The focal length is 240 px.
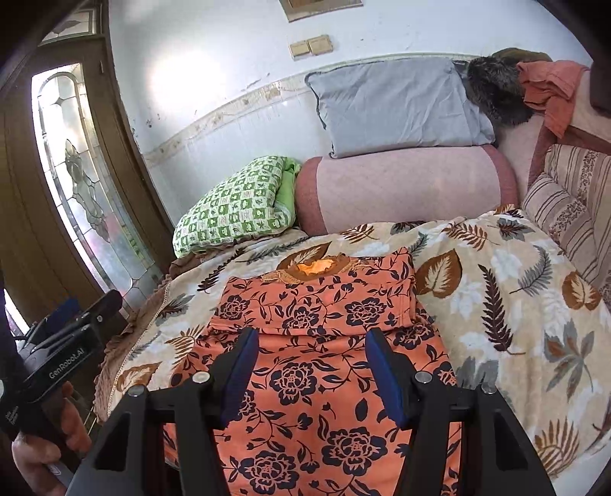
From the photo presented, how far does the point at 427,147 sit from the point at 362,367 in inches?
28.58

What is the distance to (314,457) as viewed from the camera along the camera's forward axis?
0.227 metres

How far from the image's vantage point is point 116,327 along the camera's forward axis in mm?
780

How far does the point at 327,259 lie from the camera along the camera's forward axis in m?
0.592

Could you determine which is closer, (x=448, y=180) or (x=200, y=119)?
(x=448, y=180)

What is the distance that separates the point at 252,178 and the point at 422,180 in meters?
0.571

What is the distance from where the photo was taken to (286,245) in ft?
2.423

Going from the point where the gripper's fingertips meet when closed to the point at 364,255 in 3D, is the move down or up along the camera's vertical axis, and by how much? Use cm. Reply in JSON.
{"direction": "up", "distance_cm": 7.0}

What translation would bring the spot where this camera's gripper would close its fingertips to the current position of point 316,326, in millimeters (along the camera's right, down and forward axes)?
(12, 69, 287)

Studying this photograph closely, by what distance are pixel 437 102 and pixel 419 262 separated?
0.595 m

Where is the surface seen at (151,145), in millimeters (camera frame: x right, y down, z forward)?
(-922, -716, 999)

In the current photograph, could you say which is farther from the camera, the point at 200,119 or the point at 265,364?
the point at 200,119

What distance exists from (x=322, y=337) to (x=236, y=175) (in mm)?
728

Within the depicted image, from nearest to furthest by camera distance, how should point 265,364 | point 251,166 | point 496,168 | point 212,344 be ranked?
point 265,364 → point 212,344 → point 496,168 → point 251,166

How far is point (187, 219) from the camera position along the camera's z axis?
825 mm

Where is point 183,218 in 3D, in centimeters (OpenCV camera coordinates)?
(-51.6, -20.2, 84.9)

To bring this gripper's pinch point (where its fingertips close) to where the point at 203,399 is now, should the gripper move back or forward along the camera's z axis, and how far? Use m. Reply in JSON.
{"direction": "back", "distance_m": 0.064}

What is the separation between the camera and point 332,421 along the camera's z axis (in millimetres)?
266

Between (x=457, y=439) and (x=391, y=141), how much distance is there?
2.681 ft

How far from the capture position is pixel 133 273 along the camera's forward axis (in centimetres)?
95.1

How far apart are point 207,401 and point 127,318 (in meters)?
1.201

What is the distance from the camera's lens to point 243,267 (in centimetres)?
68.7

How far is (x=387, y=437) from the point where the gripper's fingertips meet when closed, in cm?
22.3

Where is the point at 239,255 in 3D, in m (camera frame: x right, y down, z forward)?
(-0.223, -0.041, 0.733)

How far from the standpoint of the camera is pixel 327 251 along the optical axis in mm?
648

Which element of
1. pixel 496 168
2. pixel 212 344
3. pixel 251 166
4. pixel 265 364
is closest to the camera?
pixel 265 364

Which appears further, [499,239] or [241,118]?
[241,118]
